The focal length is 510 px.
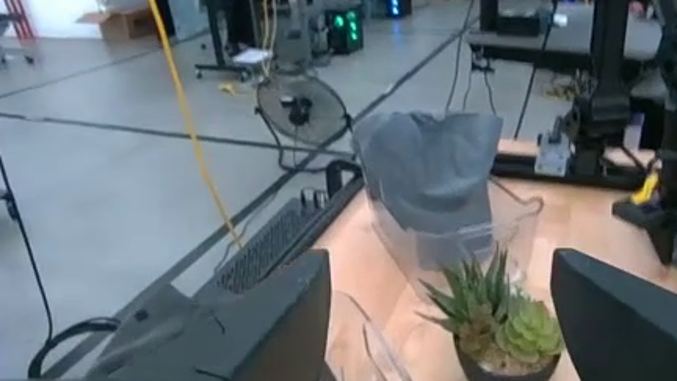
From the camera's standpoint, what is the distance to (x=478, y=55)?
1330 mm

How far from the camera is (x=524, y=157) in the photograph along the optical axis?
3.013ft

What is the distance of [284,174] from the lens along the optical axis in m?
3.088

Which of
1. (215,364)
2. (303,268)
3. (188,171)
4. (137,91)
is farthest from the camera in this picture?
(137,91)

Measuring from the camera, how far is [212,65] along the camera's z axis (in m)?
5.125

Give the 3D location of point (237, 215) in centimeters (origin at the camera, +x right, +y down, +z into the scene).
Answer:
(-51.4, 12.8, 269.6)

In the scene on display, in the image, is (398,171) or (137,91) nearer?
(398,171)

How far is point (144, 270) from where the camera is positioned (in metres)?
2.315

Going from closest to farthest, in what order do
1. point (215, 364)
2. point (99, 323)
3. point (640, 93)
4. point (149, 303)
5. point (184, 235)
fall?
point (215, 364) < point (149, 303) < point (640, 93) < point (99, 323) < point (184, 235)

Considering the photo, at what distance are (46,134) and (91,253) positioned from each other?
6.441 ft

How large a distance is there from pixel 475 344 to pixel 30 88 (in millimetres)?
5581

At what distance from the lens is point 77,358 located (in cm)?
181.2

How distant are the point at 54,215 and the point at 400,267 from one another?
2703mm

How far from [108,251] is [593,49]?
232.2 centimetres

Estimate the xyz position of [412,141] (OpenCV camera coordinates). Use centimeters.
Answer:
(9.8, -6.3, 65.2)

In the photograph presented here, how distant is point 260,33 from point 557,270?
203.47 inches

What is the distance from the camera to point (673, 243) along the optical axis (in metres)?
0.594

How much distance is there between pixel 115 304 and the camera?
6.942ft

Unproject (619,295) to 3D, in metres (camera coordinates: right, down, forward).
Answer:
(0.044, 0.016, 0.075)

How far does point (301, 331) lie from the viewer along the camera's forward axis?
0.280 ft

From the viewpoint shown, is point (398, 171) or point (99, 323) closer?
point (398, 171)

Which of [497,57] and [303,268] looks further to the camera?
[497,57]

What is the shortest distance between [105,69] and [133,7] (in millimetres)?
1159
